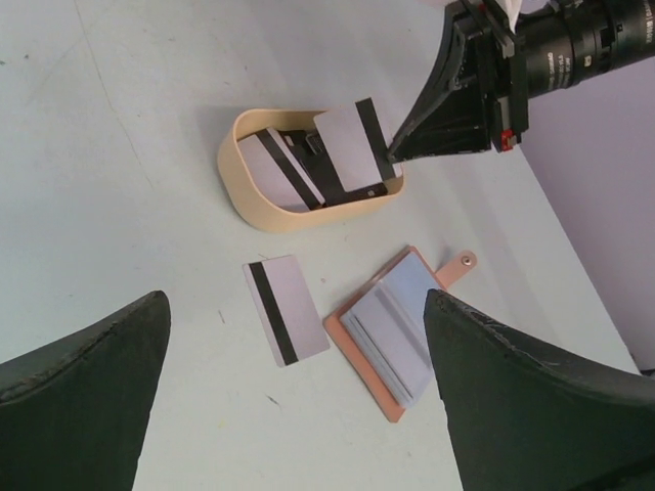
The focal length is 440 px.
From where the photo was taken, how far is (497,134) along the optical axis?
329mm

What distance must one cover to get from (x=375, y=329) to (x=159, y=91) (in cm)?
27.6

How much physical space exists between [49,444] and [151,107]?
0.334 metres

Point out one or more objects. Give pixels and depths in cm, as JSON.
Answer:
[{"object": "loose whitish striped card", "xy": [285, 309], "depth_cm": 35.4}, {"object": "thin whitish striped plastic card", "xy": [346, 143], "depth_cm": 37.7}, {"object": "small reddish-brown leather card holder", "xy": [392, 332], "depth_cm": 39.2}]

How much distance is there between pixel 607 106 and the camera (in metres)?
0.721

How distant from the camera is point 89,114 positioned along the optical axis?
32.1 cm

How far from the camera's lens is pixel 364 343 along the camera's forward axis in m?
0.373

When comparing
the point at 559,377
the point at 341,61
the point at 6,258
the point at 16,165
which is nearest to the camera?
the point at 559,377

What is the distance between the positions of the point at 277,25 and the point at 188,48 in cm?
14.2

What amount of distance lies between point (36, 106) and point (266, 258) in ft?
0.661

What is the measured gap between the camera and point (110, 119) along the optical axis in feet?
1.082

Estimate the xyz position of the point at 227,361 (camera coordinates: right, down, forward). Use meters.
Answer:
(-0.071, 0.082, 0.307)

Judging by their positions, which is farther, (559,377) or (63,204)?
(63,204)

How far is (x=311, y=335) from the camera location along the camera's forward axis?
0.359 m

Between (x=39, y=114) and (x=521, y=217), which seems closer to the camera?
(x=39, y=114)

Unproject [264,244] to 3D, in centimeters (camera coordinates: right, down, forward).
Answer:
(-5.4, 0.0, 36.8)

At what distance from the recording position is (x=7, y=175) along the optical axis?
270mm

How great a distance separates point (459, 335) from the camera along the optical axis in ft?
0.388
